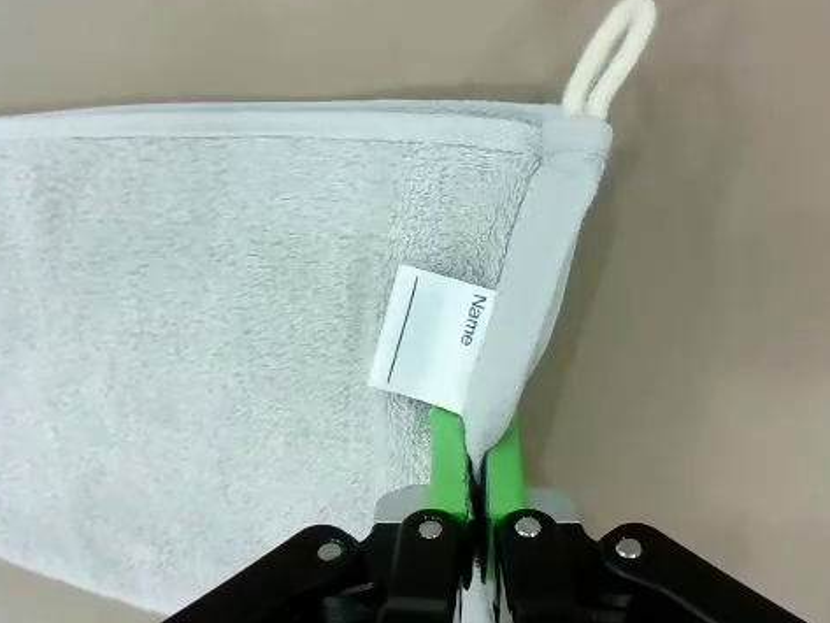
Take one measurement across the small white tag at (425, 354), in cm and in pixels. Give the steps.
True span ≈ 2.9 cm
Endpoints: (413, 397), (448, 278)
Span in the image = √((448 − 413)² + (397 − 278)²) = 124 px
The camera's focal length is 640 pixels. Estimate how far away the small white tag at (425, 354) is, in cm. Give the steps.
Depth = focal length × true span / span in the image = 640 × 2.9 / 124 = 15.0 cm
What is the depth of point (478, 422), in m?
0.13
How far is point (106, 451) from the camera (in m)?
0.19
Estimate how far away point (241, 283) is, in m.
0.17
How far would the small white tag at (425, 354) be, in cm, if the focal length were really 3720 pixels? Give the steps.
Depth = focal length × true span / span in the image = 3720 × 2.9 / 124 = 87.0 cm
